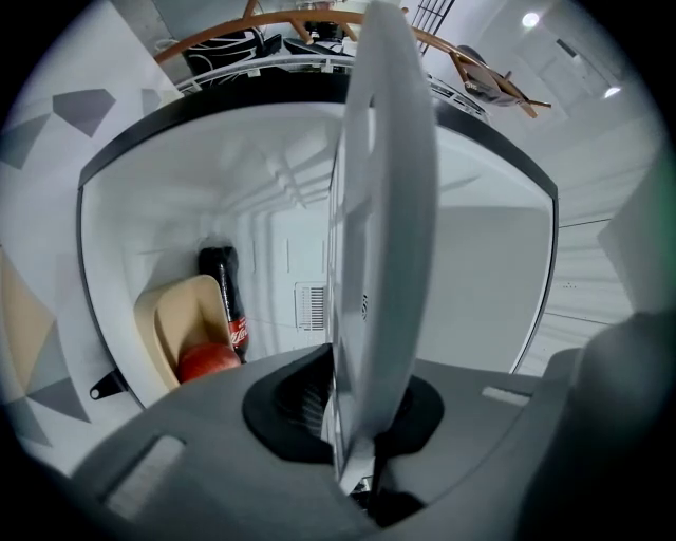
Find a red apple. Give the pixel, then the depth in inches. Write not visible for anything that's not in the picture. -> (205, 362), 5.1 inches
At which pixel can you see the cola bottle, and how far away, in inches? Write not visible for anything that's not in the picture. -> (226, 301), 8.4 inches
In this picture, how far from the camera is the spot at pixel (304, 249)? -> 10.2 inches
